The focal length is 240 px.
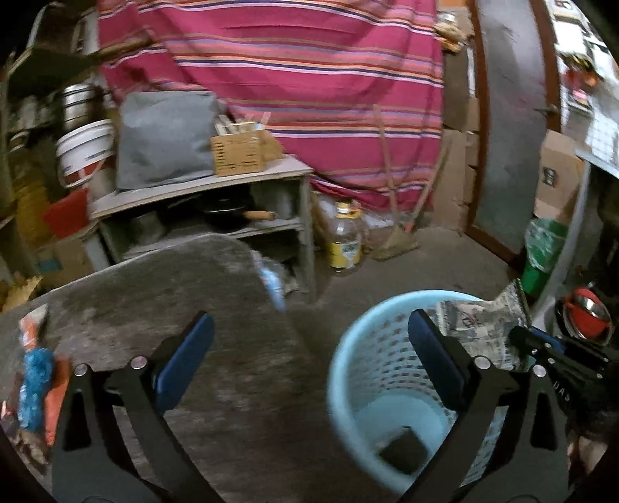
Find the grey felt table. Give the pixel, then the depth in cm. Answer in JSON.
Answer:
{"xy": [155, 294], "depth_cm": 29.9}

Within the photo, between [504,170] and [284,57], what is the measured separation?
1.335 m

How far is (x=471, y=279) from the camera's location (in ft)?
3.413

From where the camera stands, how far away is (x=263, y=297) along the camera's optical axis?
310mm

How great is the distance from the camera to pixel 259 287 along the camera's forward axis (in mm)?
330

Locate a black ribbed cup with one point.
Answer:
[402,449]

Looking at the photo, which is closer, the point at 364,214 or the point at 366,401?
the point at 366,401

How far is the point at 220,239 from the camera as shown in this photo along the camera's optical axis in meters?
0.433

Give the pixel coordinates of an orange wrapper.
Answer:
(33, 325)

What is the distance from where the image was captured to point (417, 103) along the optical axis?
1.102 meters

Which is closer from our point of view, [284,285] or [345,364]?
[345,364]

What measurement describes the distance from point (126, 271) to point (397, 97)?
139.7cm

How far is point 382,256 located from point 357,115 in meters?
0.749

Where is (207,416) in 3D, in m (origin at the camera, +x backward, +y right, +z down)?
(-0.155, -0.089, 0.148)

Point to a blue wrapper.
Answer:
(35, 379)

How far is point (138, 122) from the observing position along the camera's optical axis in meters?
0.575

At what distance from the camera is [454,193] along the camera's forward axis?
1384 mm

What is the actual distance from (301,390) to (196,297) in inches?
7.55

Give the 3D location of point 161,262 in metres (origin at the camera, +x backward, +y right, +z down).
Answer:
(-0.371, -0.267, 0.028)

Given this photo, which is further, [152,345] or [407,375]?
[407,375]

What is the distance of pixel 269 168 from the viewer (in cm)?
74.8

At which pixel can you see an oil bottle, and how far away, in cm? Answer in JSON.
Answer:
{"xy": [344, 240], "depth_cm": 107.5}

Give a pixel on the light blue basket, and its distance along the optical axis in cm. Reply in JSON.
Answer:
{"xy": [341, 372], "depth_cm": 18.7}
